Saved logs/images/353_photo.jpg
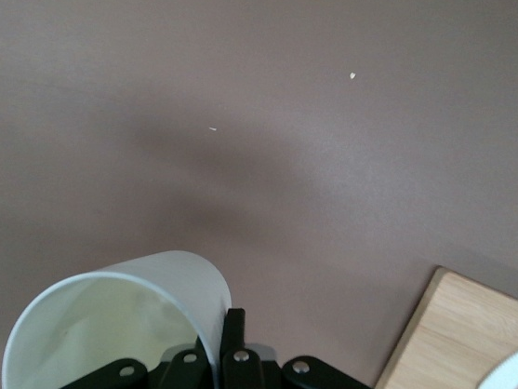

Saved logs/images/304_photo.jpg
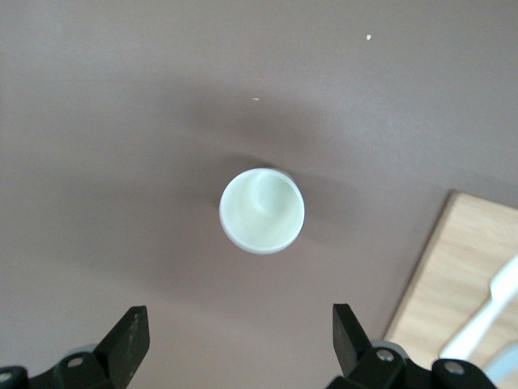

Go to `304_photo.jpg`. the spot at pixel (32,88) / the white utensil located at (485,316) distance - 578 mm
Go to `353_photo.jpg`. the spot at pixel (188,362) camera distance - 114 mm
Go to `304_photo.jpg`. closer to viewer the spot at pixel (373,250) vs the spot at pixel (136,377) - The spot at pixel (373,250)
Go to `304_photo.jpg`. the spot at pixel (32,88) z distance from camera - 374 mm
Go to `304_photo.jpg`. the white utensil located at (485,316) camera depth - 333 mm
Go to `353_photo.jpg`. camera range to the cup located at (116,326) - 187 mm
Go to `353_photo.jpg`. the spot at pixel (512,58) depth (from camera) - 297 mm
